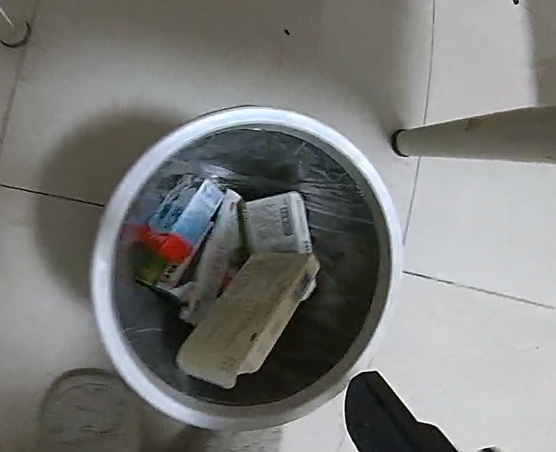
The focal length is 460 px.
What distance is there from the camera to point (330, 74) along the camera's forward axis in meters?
0.64

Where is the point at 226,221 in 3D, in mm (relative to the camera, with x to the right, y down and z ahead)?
(-53, -5, 471)

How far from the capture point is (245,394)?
37.7 cm

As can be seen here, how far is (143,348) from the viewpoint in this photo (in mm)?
359

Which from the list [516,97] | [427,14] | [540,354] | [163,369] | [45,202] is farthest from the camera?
[540,354]

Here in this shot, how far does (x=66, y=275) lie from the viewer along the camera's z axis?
20.98 inches

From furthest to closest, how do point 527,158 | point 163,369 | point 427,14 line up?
1. point 427,14
2. point 527,158
3. point 163,369

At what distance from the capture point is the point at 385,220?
37.1 cm

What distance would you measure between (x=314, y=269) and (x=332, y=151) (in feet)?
0.37

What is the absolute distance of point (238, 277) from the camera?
0.46 meters

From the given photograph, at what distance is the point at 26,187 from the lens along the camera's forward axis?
1.653ft

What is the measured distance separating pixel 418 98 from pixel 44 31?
558 millimetres

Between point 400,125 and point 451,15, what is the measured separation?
250 mm

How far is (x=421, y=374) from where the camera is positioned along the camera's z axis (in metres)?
0.76

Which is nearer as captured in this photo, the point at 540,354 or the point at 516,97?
the point at 516,97

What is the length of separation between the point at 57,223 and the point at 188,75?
255 millimetres

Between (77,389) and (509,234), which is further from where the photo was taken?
(509,234)

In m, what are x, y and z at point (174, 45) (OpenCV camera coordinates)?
(-0.125, -0.236, 0.555)

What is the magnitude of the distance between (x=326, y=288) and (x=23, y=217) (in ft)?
1.23

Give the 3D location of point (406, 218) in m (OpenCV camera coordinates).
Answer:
(0.204, -0.012, 0.706)

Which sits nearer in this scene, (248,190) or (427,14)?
(248,190)

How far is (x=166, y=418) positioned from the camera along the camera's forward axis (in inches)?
23.32

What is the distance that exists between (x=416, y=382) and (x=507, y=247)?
305 mm
